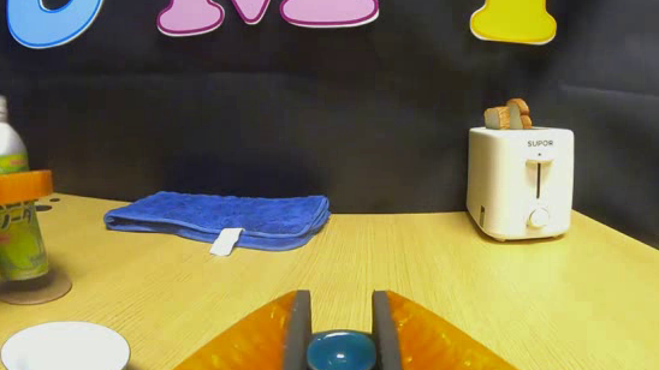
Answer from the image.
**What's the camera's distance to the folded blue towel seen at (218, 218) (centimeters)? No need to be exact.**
62cm

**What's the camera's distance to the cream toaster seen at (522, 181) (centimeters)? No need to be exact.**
45cm

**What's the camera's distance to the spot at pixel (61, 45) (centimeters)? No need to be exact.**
58cm

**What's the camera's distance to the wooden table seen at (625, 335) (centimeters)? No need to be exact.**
22cm

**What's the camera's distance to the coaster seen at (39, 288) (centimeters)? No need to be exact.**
32cm

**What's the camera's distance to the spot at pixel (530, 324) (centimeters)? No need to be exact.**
28cm

